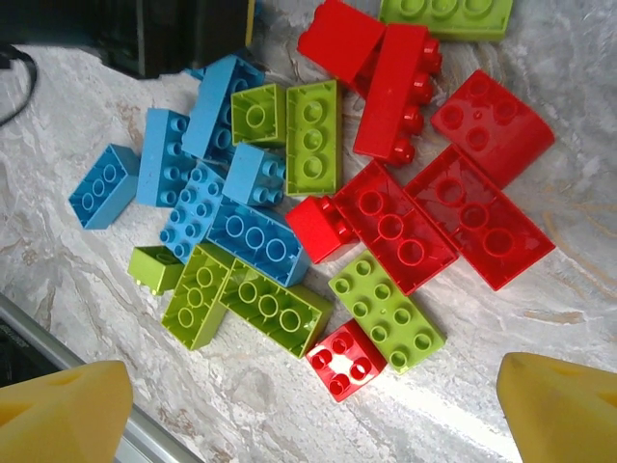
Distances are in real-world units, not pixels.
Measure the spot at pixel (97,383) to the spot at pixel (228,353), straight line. Roughly 7.3 in in a straight line.
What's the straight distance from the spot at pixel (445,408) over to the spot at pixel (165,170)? It comes to 8.6 in.
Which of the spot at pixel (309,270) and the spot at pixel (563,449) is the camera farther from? The farther one is the spot at pixel (309,270).
